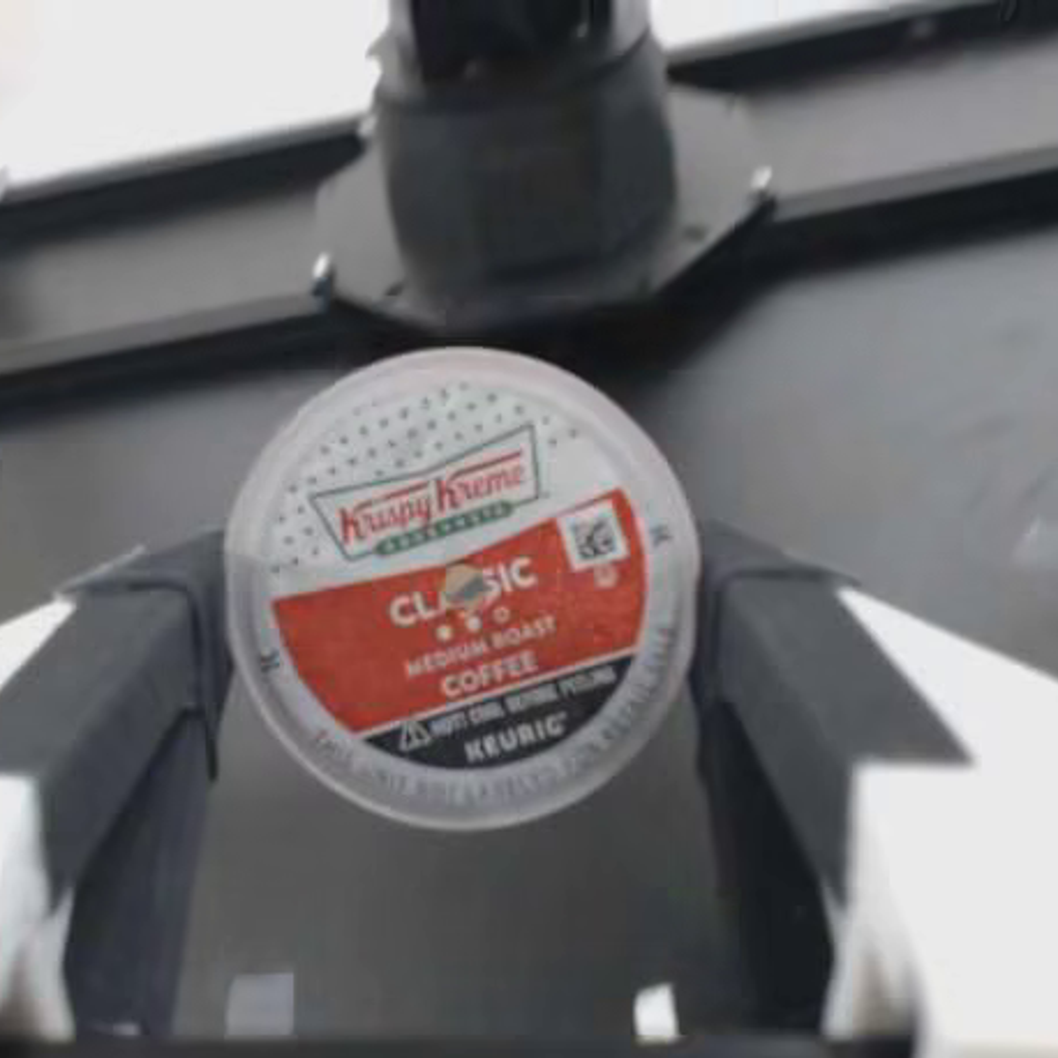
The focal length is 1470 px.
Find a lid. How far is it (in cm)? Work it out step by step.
Location: (463, 541)
Endpoints: (463, 349), (463, 828)
Apparent size = 828 − 349 = 479 px
Real size ≈ 3.8 cm
Depth = focal length × real size / apparent size = 1470 × 3.8 / 479 = 11.7 cm
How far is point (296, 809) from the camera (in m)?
0.452
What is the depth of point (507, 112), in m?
0.565
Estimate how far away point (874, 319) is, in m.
0.578
